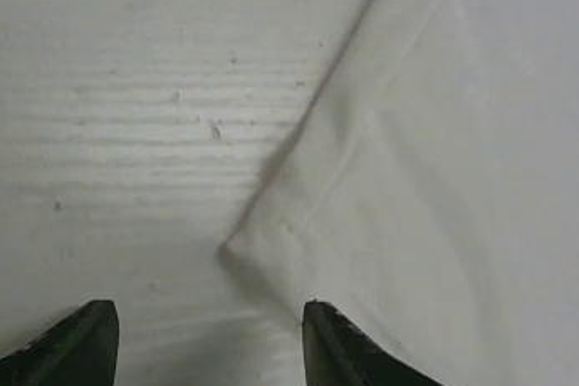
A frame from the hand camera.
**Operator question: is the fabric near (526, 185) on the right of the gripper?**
yes

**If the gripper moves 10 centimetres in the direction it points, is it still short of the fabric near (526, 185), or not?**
no

